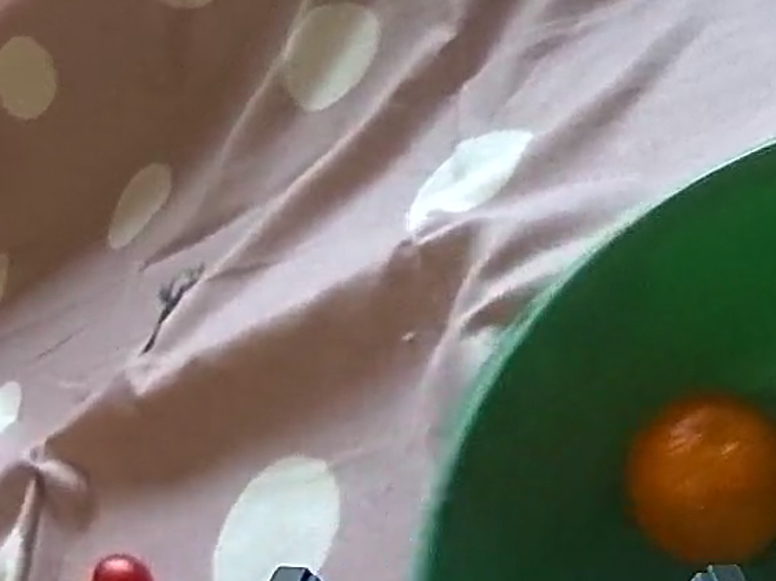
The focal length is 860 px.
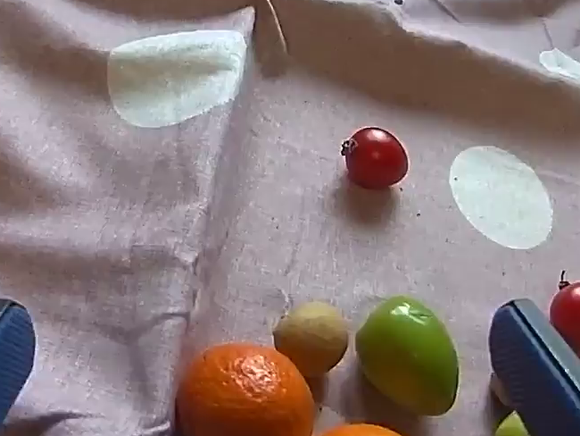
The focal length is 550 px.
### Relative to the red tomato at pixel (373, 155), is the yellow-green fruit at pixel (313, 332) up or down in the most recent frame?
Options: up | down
down

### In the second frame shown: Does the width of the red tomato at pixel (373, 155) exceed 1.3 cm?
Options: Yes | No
Yes

